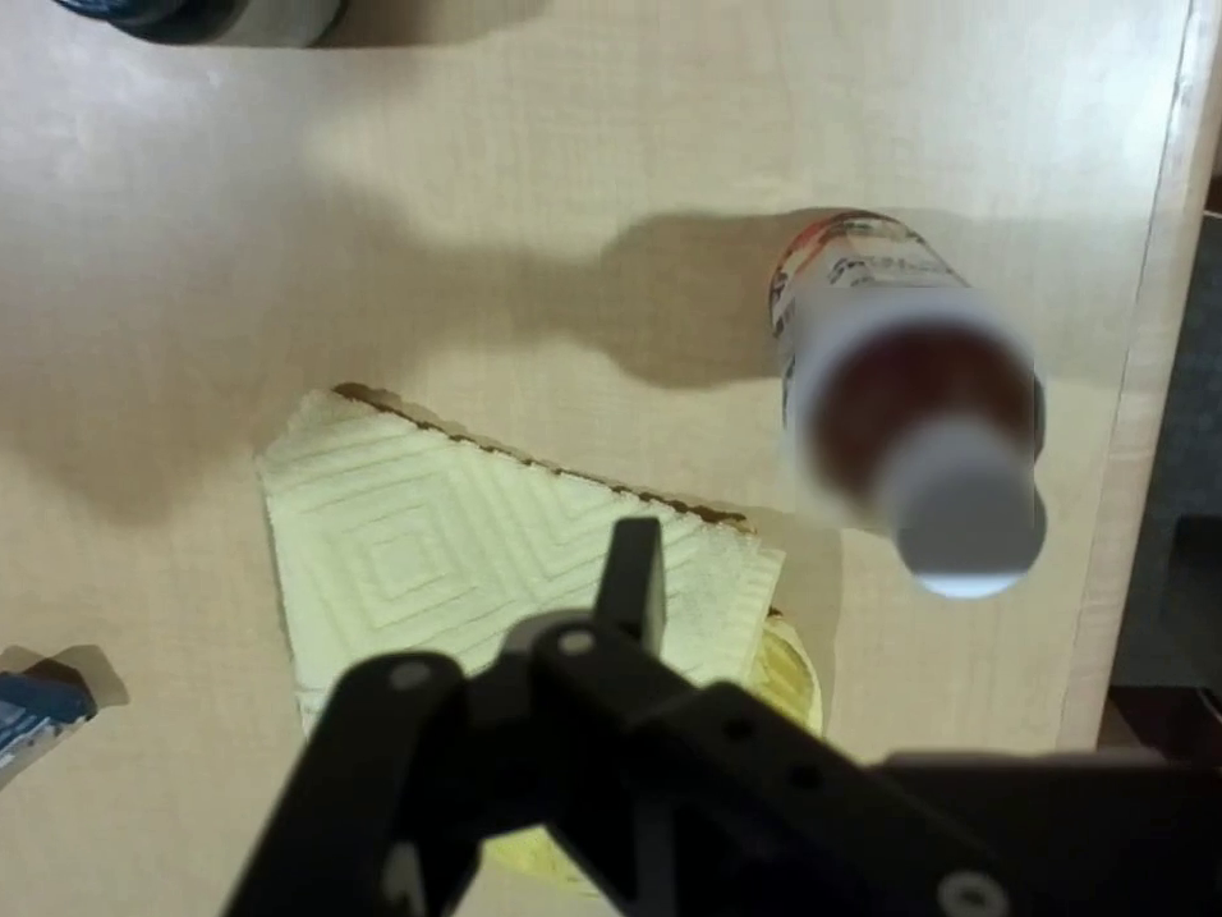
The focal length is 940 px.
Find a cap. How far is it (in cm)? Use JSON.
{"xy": [960, 507], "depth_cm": 18.6}
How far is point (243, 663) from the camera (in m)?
0.441
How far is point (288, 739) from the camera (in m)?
0.459
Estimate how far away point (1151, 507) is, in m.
0.756
